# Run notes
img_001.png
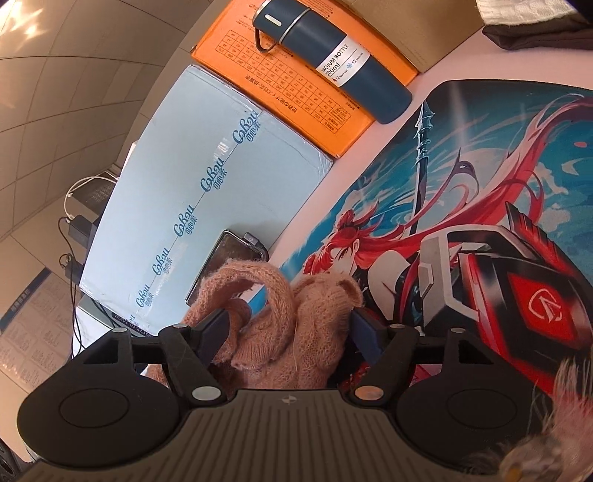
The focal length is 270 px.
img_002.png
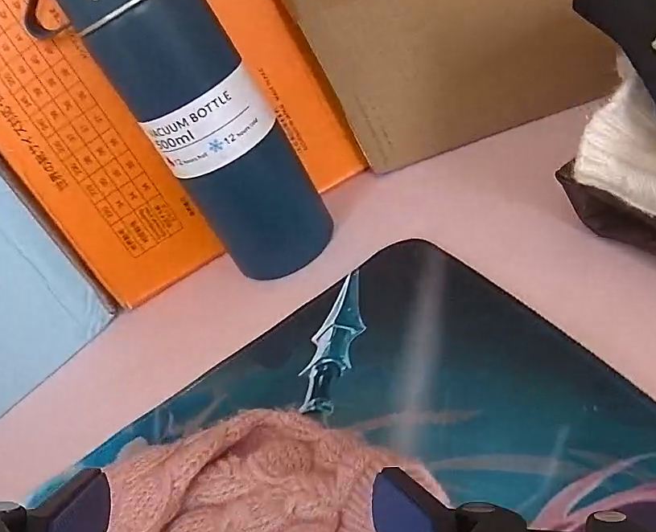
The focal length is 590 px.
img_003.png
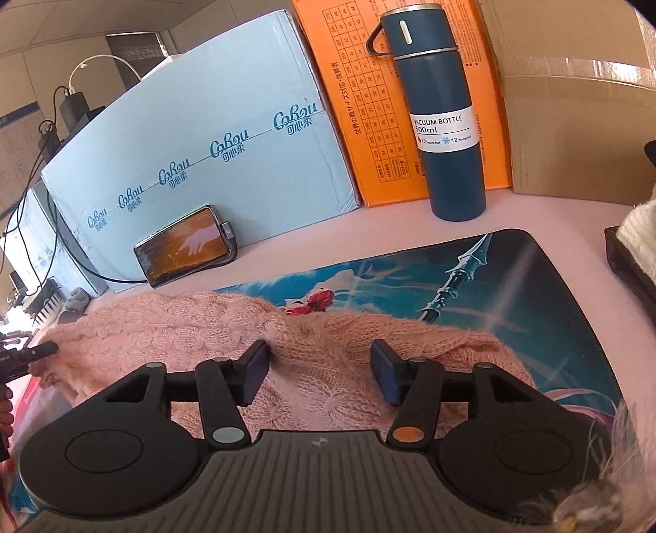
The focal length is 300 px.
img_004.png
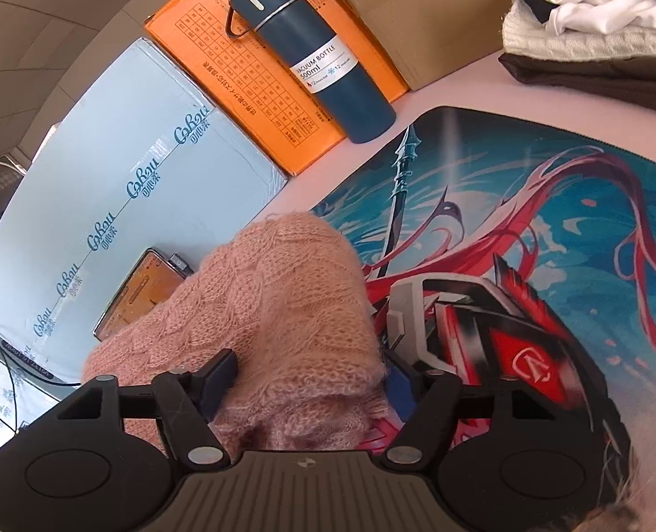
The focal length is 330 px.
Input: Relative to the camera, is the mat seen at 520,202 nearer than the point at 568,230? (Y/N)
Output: N
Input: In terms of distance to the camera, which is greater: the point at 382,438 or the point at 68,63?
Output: the point at 68,63
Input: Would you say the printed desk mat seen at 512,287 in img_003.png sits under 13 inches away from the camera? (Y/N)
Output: Y
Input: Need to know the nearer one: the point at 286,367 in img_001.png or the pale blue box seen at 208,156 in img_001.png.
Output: the point at 286,367 in img_001.png
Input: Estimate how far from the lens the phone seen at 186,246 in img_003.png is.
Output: approx. 16.0 inches
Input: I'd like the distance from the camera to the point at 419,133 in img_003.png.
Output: approx. 10.5 inches
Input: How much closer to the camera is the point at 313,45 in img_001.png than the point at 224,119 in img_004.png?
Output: 4.1 inches
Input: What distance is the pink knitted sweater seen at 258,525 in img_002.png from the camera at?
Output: approx. 7.9 inches
